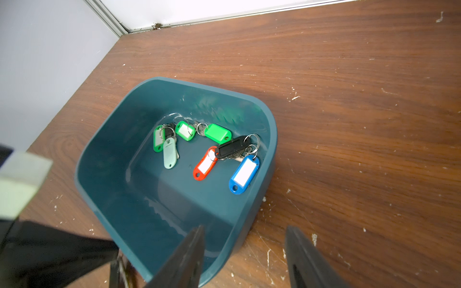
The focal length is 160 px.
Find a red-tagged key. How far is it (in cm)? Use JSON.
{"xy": [204, 167], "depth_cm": 21.9}
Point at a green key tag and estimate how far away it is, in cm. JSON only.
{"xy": [185, 129], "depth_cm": 25.7}
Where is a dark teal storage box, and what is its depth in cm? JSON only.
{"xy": [149, 202], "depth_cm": 22.9}
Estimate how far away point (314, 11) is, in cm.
30.3
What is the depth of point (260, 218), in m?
0.174
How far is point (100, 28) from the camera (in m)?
0.575
